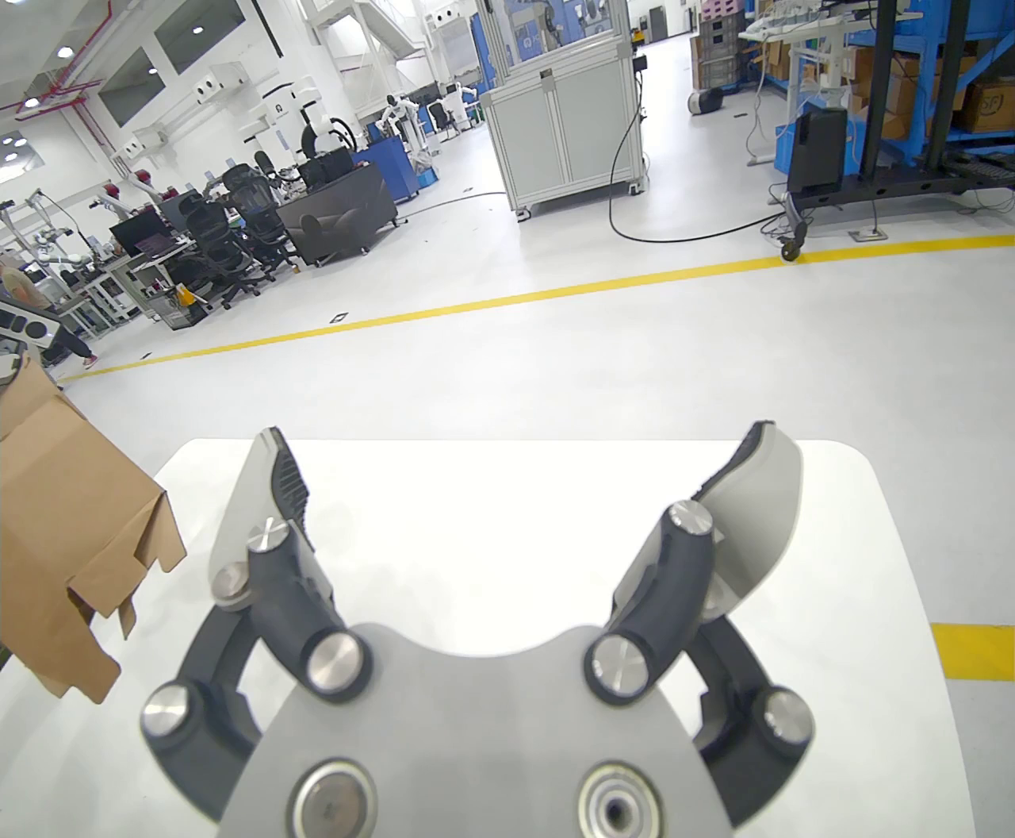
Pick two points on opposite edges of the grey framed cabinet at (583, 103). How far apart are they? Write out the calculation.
Actual span ≈ 87.0 cm
Edge pixels: (483, 111), (638, 99)
Apparent span = √((638 - 483)² + (111 - 99)²) = 155 px
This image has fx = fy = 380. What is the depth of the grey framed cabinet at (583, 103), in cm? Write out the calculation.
Depth = focal length · actual span / apparent span = 380 · 87.0 / 155 = 213.3 cm
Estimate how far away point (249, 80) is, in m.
5.565
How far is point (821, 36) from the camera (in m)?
1.403
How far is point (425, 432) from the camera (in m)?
1.483
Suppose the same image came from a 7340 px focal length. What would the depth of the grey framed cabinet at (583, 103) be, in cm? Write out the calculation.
Depth = focal length · actual span / apparent span = 7340 · 87.0 / 155 = 4119.9 cm
